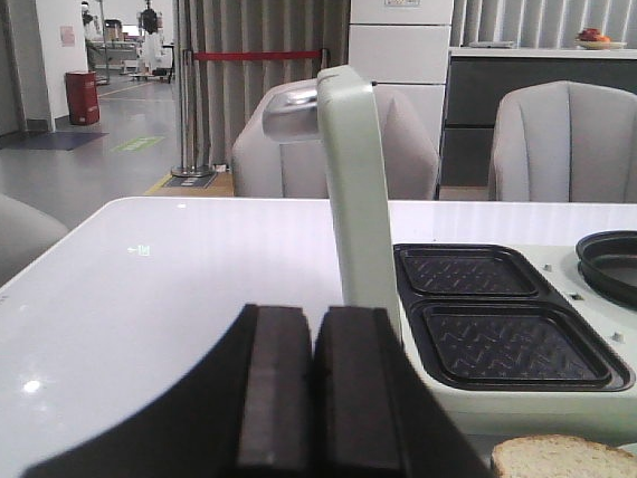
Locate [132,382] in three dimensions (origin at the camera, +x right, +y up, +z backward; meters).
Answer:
(-0.151, -0.116, -0.451)

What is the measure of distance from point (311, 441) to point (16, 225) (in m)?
0.760

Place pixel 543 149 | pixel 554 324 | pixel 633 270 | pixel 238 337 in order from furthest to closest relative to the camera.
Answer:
1. pixel 543 149
2. pixel 633 270
3. pixel 554 324
4. pixel 238 337

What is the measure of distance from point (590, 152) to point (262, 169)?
817mm

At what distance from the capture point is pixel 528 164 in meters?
1.345

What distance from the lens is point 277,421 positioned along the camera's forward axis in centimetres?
7.9

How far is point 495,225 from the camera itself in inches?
32.59

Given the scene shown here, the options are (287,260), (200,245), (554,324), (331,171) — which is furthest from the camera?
(200,245)

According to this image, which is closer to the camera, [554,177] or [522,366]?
[522,366]

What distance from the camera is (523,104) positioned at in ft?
4.407

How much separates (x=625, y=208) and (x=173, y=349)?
78.0 cm

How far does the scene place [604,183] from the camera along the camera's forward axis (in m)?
1.365

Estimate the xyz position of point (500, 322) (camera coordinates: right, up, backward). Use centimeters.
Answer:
(14.4, -6.6, -44.0)

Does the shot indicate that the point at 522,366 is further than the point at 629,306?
No

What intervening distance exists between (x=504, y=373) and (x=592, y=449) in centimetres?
6.5

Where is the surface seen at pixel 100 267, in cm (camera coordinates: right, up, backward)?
(-26.3, -3.4, -66.3)

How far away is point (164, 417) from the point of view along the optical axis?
7.6 cm

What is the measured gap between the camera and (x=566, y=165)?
1.381m

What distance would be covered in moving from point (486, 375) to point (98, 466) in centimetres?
34.2

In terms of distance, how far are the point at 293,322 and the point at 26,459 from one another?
1.149 ft

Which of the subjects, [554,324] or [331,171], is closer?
[331,171]

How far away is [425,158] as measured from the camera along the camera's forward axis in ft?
4.165

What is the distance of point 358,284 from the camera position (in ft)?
1.049
